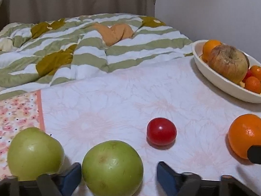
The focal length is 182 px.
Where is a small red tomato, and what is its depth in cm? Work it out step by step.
Location: (161, 135)
Opposite edges: (146, 133), (177, 133)
Span in pixels = 177 - 146 = 31 px
True span ≈ 3.4 cm
Distance from the camera = focal length · true span / span in pixels = 182 · 3.4 / 31 = 20.0 cm
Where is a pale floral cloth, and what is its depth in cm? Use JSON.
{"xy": [95, 106], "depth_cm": 23.4}
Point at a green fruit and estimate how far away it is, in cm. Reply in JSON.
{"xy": [112, 170], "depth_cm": 12.5}
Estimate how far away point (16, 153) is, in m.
0.133
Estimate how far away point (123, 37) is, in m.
0.806
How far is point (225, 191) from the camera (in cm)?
7.6
